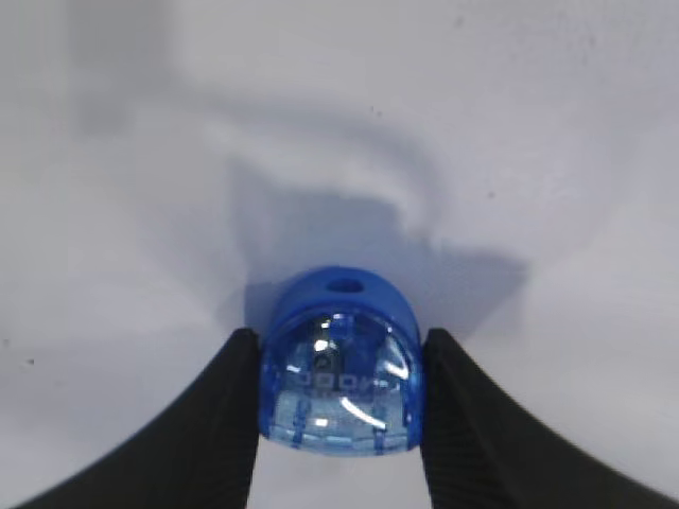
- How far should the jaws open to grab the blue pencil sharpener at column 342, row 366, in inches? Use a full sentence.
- The width across the blue pencil sharpener at column 342, row 366 works out to 1.3 inches.
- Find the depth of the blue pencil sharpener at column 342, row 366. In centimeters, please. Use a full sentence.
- From where the picture was taken, the blue pencil sharpener at column 342, row 366 is about 10.4 centimeters away.
